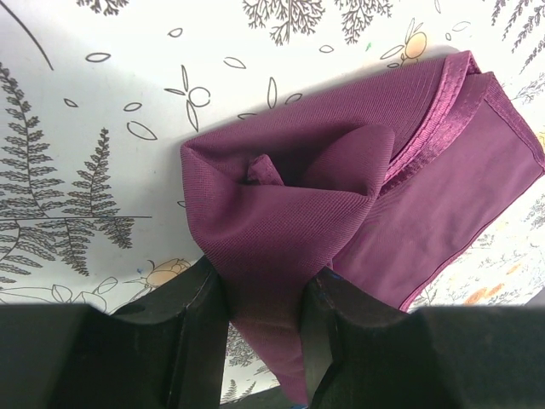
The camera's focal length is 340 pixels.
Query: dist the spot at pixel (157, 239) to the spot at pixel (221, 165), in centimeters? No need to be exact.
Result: 4 centimeters
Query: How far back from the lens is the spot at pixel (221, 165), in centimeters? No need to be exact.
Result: 12 centimeters
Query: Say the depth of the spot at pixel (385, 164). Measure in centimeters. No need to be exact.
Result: 12 centimeters
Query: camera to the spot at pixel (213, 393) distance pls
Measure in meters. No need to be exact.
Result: 0.11 meters
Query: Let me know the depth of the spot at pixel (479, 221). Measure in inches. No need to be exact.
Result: 10 inches
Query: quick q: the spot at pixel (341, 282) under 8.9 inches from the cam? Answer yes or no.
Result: yes
